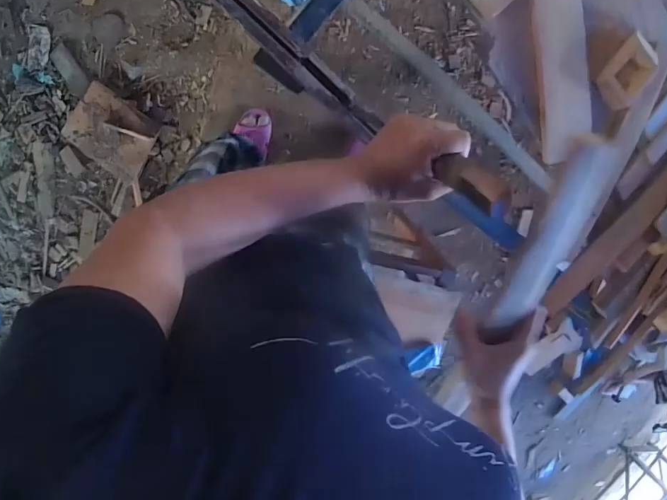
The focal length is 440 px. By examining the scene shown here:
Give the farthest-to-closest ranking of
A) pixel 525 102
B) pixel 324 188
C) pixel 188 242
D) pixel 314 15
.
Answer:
pixel 525 102 → pixel 314 15 → pixel 324 188 → pixel 188 242

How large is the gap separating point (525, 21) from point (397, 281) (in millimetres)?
595

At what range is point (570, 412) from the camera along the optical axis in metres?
1.915

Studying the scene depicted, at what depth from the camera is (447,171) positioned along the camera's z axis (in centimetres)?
37.1

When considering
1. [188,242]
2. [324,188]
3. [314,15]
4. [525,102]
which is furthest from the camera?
[525,102]

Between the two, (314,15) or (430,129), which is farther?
(314,15)

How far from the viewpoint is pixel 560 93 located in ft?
1.849

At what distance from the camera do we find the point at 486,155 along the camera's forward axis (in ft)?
4.296

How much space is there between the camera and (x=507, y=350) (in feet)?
1.356

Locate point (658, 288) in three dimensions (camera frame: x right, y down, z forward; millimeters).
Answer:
(661, 104, 717)

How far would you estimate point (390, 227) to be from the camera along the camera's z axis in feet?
4.261

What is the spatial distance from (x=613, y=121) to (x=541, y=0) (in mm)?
262

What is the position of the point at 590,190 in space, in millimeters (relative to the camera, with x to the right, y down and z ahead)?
(216, -45, 320)

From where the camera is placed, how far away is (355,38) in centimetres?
110.4

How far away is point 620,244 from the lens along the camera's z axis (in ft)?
2.221

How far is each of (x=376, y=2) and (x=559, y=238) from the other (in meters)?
0.996

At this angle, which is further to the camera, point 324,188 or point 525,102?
point 525,102

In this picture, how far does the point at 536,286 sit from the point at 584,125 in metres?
0.379

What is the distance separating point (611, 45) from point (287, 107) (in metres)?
0.840

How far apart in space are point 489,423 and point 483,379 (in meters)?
0.051

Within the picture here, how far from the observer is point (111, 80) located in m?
1.055

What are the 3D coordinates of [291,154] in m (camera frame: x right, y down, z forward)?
(-0.123, -0.272, 1.233)
